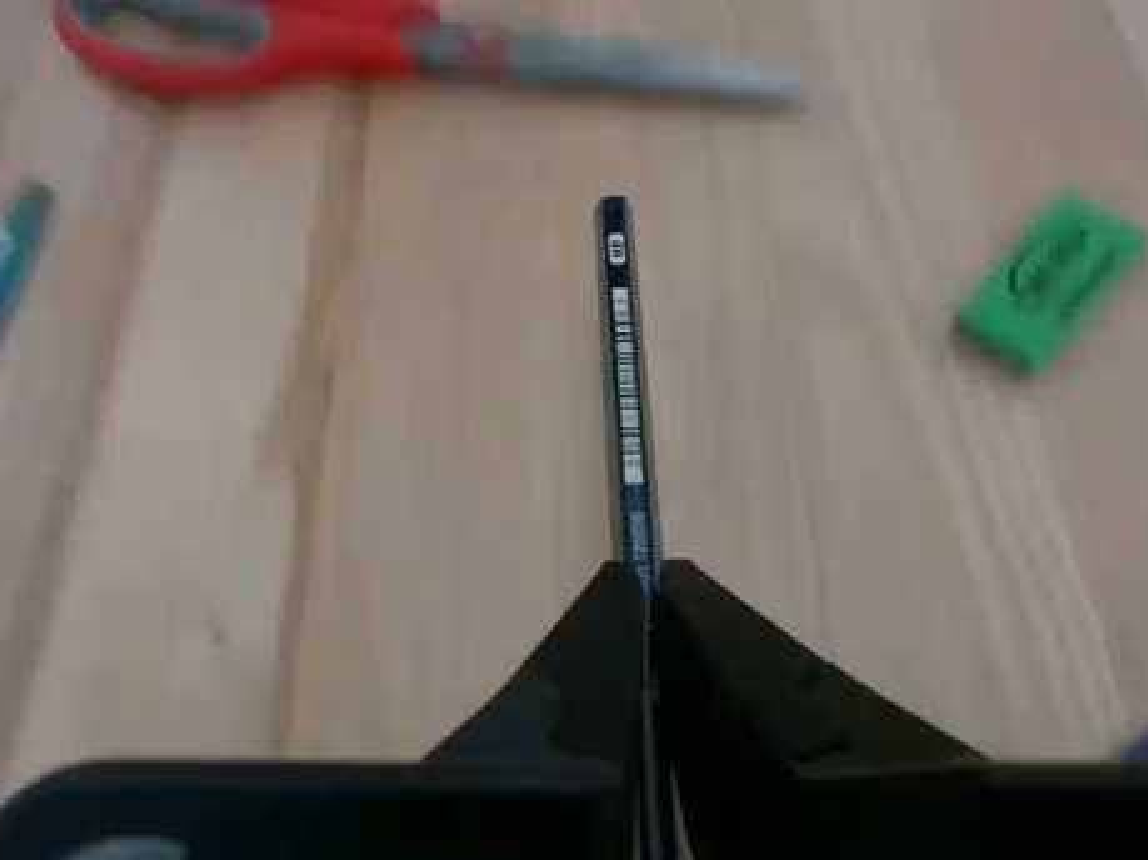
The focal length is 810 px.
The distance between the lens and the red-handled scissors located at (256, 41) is 0.204 m.
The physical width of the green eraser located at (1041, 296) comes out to 0.020 m.
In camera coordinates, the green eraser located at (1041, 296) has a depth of 0.159 m.
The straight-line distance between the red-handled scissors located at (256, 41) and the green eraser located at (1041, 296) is 0.193 m.
